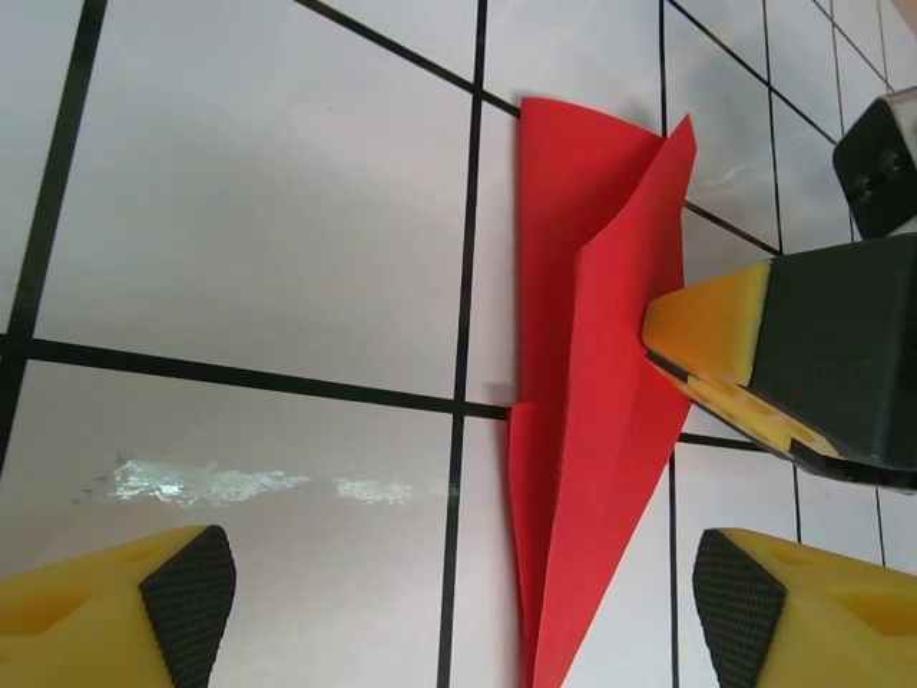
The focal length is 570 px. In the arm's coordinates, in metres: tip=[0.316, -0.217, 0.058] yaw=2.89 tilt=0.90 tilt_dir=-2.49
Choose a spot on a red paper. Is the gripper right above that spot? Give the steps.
Red paper: pixel (603, 187)
Going straight down, the gripper lands at: (334, 526)
Offset right in the picture ≈ 0.096 m
Offset up in the picture ≈ 0.113 m
Picture right, in the arm's axes = (cos(yaw), sin(yaw)) = (cos(2.89), sin(2.89)) = (-0.969, 0.249)
Picture up, in the arm's axes = (-sin(yaw), cos(yaw)) = (-0.249, -0.969)
Move = offset right · picture right + offset up · picture up = 0.096 · (-0.969, 0.249) + 0.113 · (-0.249, -0.969) = (-0.121, -0.086) m
New position = tip + move = (0.316, -0.217) + (-0.121, -0.086) = (0.195, -0.303) m
Distance to move = √((-0.121)² + (-0.086)²) = 0.148 m
Lined up (within 0.02 m)? 0.148 ≥ 0.02, so no
